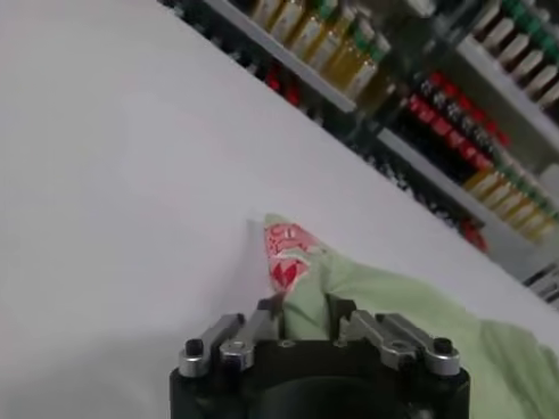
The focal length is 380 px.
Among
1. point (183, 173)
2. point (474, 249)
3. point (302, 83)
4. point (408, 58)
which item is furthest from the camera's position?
point (302, 83)

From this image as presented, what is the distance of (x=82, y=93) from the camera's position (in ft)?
0.824

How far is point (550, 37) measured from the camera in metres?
1.178

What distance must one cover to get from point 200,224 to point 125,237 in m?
0.053

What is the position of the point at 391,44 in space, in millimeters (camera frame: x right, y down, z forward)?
(369, -543, 1241)

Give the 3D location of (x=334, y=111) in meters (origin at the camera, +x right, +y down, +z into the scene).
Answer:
(0.204, -0.366, 1.403)

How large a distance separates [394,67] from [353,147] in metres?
0.272

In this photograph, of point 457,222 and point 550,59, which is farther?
point 457,222

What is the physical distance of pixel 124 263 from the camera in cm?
18.7

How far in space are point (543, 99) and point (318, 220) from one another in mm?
1315

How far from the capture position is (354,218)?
40.5 cm

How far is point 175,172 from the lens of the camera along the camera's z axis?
0.260 meters

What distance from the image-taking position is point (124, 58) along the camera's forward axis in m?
0.317

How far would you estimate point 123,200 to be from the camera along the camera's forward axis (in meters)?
0.213

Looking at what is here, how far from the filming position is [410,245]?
1.499 ft

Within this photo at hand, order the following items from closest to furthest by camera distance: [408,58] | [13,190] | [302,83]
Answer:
[13,190] < [408,58] < [302,83]

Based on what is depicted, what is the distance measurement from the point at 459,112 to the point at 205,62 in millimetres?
1124

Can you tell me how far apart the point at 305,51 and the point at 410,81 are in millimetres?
337

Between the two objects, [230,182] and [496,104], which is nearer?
[230,182]

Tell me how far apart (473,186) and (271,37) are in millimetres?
913

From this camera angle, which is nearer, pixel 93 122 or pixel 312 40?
pixel 93 122

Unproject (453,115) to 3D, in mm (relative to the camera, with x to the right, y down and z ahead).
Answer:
(602, -324, 1290)

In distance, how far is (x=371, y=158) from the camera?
4.925ft
